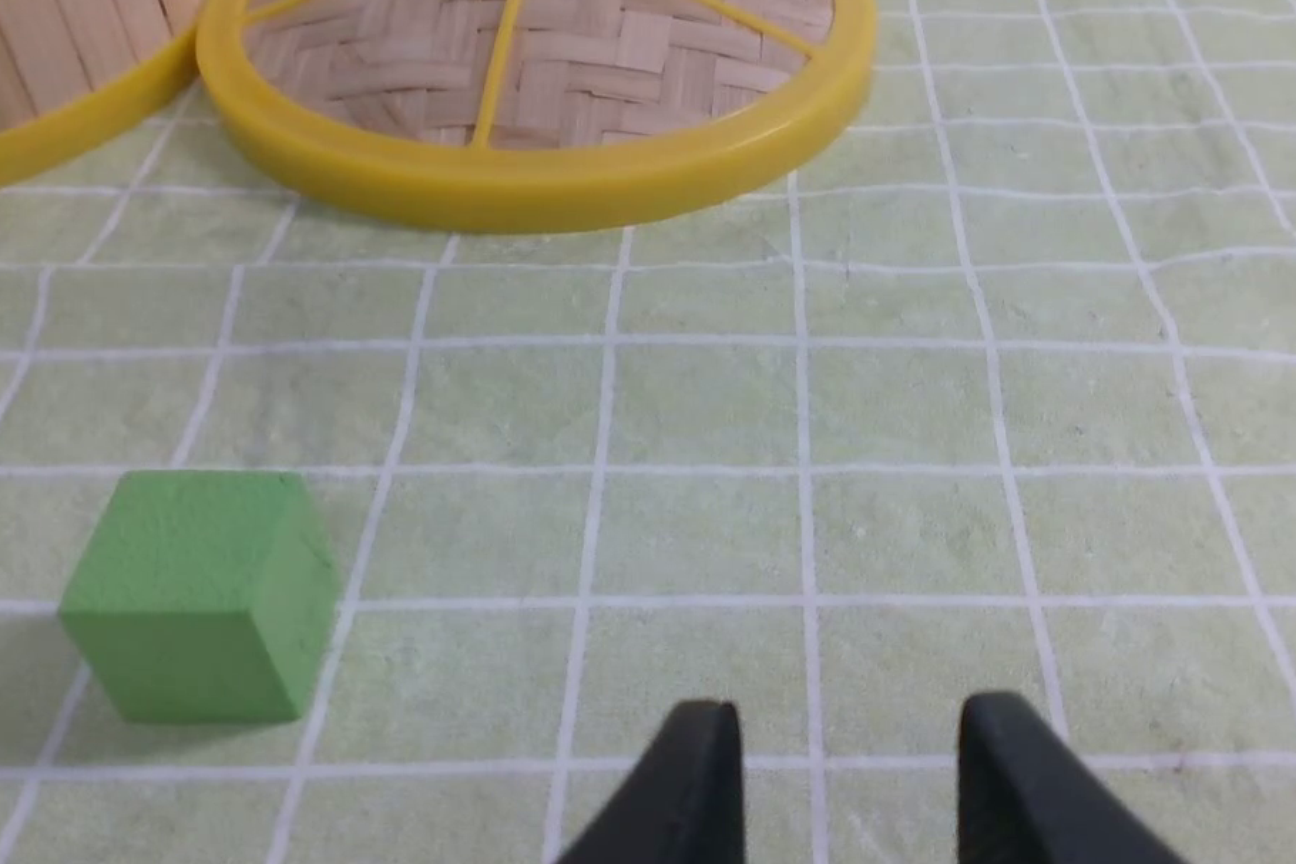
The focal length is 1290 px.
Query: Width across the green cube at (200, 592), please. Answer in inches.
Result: 2.0 in
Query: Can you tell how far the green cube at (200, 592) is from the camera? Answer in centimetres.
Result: 22.7 cm
